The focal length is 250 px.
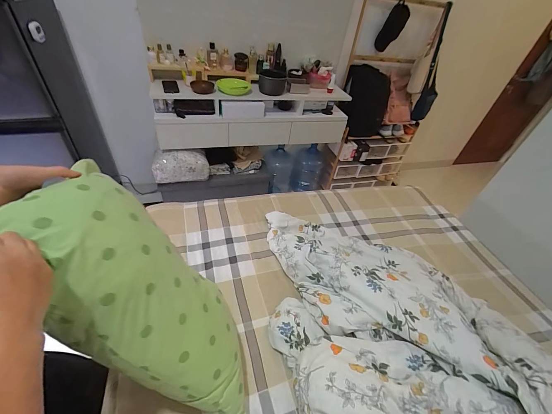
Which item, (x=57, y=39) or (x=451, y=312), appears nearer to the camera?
(x=451, y=312)

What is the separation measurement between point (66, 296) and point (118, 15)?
1194mm

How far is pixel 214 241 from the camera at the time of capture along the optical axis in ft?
3.402

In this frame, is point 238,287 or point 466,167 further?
point 466,167

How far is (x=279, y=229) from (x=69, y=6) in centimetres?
131.0

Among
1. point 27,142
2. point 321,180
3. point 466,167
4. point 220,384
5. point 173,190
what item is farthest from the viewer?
point 466,167

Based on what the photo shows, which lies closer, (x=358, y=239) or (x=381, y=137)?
(x=358, y=239)

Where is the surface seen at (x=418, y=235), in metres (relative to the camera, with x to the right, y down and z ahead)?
(0.655, 0.133, 1.175)

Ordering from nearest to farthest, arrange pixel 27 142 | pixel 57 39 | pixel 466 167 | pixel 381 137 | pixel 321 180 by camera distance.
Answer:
pixel 27 142 → pixel 57 39 → pixel 381 137 → pixel 321 180 → pixel 466 167

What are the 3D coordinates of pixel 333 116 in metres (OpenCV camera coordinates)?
(0.366, -0.580, 1.627)

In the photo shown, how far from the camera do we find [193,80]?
4.617 ft

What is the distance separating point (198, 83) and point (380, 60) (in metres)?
1.090

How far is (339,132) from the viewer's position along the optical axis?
63.54 inches

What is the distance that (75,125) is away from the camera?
154.1 centimetres

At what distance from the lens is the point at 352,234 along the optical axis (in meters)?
1.165

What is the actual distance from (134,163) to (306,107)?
1.194 m

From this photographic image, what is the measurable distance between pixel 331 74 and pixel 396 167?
103.7cm

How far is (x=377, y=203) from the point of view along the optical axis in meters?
1.297

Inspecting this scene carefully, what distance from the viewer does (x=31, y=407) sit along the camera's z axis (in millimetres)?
245

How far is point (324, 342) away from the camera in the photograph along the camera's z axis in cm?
69.3

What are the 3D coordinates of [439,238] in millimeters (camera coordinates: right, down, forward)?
(760, 145, 1183)

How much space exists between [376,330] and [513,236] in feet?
4.752

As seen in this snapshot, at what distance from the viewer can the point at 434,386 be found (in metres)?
0.597
